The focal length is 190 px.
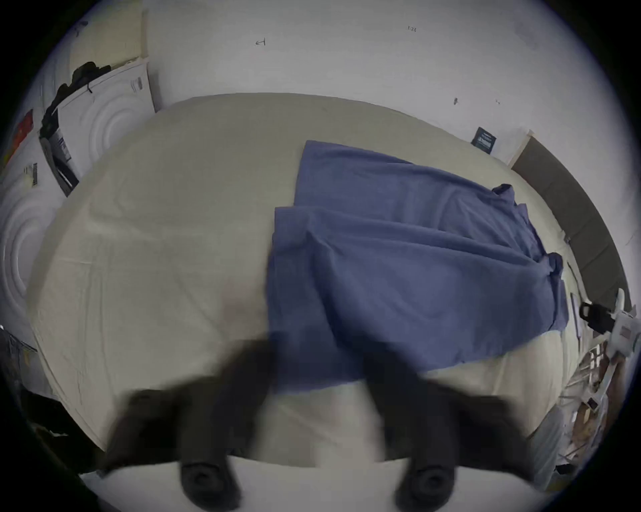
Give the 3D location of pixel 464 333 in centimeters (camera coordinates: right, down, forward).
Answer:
(15.3, 8.2, 15.4)

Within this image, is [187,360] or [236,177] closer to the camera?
[187,360]

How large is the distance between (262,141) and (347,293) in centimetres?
30.4

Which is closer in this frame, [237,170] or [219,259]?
[219,259]

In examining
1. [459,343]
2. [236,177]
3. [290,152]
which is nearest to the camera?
[459,343]

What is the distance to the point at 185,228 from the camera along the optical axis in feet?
0.58

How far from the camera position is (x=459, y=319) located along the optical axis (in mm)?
162

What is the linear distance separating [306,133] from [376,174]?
179 millimetres

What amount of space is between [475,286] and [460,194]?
0.20 m

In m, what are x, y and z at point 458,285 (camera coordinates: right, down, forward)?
(0.159, 0.033, 0.180)

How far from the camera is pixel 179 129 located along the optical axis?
32.7 cm

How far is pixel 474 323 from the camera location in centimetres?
15.9

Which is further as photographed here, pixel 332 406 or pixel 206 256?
pixel 206 256

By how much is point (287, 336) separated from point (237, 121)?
0.47 meters

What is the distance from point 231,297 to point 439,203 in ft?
1.01

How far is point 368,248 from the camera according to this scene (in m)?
0.19

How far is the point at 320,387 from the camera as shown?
121 mm

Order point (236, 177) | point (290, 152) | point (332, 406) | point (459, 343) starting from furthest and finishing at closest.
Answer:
point (290, 152) > point (236, 177) > point (459, 343) > point (332, 406)

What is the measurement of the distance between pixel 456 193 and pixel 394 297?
0.27 metres

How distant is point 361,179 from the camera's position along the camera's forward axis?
0.826 feet

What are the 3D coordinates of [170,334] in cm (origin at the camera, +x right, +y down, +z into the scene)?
(-13.2, 6.8, 12.3)

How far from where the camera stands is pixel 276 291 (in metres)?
0.16

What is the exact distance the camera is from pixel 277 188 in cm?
22.4
